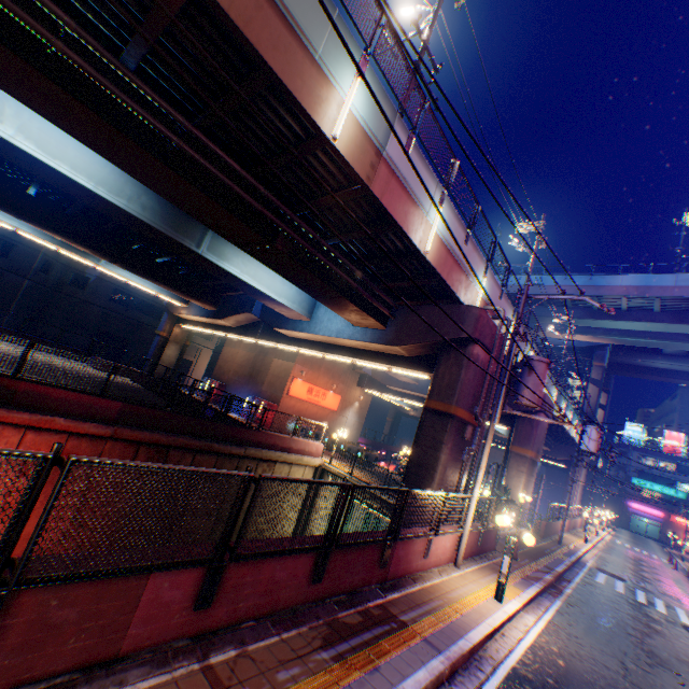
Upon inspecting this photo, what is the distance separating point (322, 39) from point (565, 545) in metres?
28.7

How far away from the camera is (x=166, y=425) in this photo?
14562 mm

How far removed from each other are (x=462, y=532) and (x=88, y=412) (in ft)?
44.7

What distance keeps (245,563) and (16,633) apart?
2527mm

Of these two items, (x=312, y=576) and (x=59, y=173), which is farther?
(x=59, y=173)

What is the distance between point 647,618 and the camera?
43.7 feet

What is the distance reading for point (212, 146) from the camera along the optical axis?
9.19 meters

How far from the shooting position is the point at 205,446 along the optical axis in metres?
15.6

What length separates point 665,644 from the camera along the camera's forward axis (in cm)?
1117

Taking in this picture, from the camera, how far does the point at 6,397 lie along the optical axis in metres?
10.9

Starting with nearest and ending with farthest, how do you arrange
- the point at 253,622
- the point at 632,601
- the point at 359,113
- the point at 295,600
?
the point at 253,622
the point at 295,600
the point at 359,113
the point at 632,601

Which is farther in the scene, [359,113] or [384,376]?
[384,376]

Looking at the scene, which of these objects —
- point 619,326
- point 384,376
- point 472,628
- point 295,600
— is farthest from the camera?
point 619,326

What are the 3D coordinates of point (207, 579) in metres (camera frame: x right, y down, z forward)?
(-1.82, 3.12, 4.56)

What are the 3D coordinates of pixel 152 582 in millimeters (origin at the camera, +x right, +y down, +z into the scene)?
(-2297, 2850, 4117)

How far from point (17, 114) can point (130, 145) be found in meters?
5.59

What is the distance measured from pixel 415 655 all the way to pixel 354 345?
45.3 feet

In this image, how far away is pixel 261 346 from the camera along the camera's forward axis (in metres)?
33.6

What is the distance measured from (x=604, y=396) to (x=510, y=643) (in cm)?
6658

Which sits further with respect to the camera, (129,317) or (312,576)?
(129,317)

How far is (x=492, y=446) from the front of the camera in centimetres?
6394

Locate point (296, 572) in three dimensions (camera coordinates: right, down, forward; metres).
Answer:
(-0.82, 3.91, 5.92)

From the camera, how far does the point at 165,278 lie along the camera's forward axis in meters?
24.5
